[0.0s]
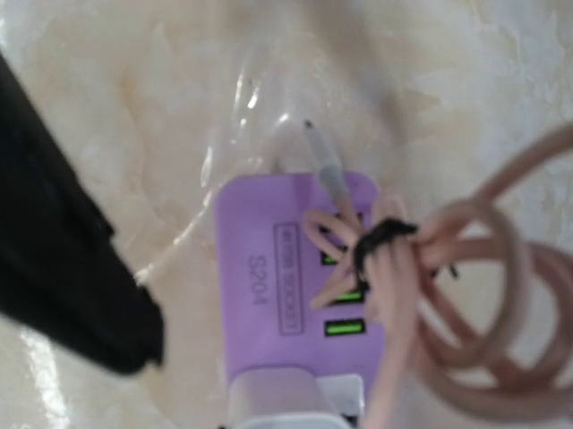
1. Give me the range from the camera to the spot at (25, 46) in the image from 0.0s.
Somewhere near 14.6 centimetres.
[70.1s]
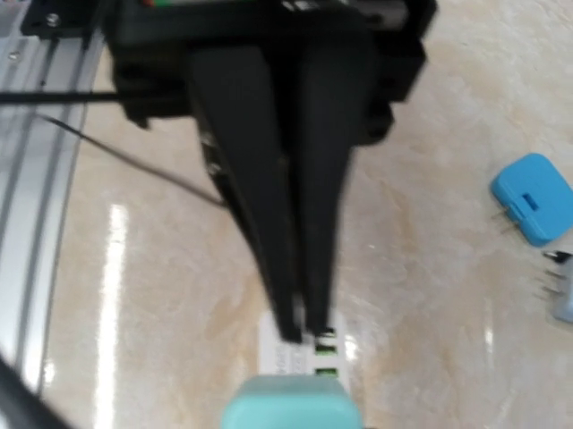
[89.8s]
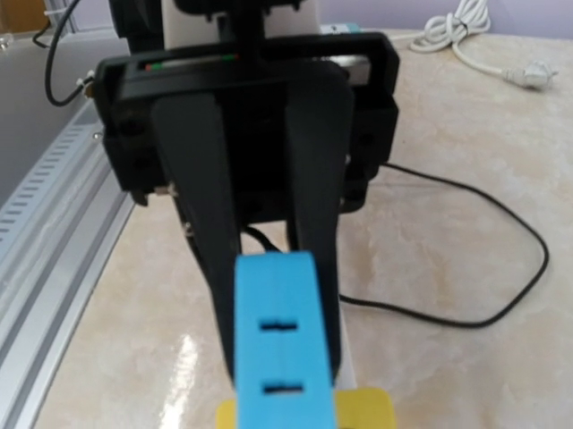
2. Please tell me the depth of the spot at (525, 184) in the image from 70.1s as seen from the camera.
It's 31.4 centimetres away.
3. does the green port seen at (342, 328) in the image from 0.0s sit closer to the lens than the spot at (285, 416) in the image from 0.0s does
No
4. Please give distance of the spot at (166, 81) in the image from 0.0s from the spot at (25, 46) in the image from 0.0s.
It's about 5.5 centimetres.
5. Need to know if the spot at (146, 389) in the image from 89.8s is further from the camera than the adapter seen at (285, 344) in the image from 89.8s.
Yes
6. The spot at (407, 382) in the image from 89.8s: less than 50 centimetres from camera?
Yes
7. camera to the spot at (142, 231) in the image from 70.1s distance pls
The depth is 29.5 centimetres.
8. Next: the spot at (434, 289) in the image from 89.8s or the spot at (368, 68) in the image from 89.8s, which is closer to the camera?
The spot at (368, 68) in the image from 89.8s, by the look of it.
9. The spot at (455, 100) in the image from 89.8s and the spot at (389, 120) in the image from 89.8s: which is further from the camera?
The spot at (455, 100) in the image from 89.8s is deeper.
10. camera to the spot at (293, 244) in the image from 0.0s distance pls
About 12.8 centimetres from the camera.
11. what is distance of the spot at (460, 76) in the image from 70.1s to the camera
Approximately 37.6 centimetres.
